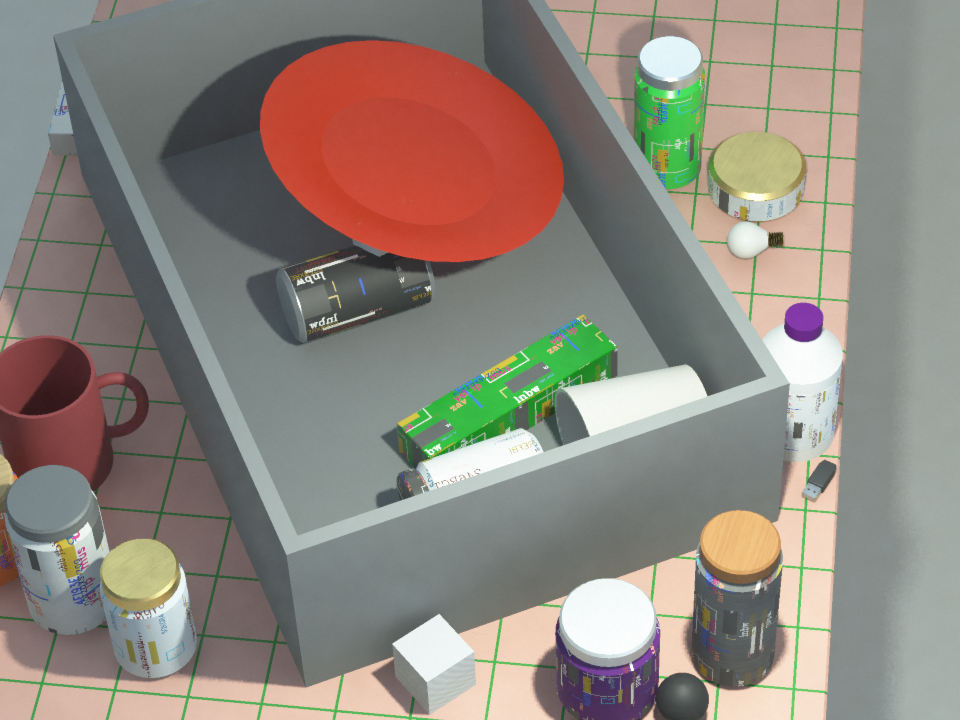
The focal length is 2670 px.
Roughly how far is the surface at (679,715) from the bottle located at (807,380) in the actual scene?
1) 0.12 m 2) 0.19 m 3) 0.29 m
3) 0.29 m
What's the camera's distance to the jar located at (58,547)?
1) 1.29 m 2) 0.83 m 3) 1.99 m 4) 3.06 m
3) 1.99 m
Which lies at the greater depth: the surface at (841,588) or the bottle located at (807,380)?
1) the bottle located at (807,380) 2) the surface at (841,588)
2) the surface at (841,588)
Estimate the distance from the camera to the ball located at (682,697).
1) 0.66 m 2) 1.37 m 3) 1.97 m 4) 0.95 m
3) 1.97 m
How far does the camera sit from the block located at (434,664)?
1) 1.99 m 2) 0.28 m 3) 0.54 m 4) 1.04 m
1) 1.99 m
